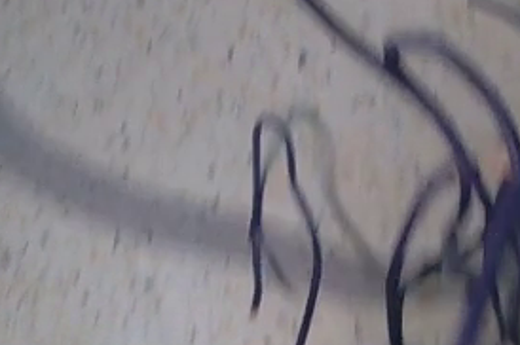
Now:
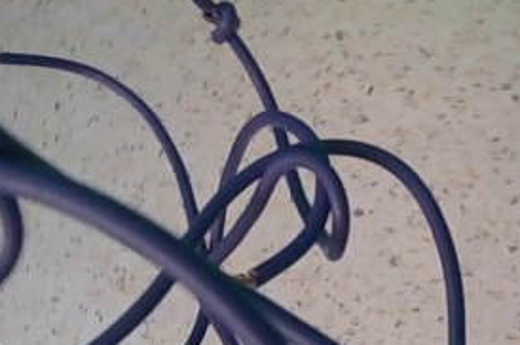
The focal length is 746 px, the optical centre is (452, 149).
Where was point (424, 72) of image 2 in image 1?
out of view
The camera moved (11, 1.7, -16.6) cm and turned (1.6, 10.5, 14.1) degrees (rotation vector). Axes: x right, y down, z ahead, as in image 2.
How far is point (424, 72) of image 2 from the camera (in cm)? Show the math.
In image 1: out of view, so can't triangulate
Depth by eye ≈ 28.4 cm
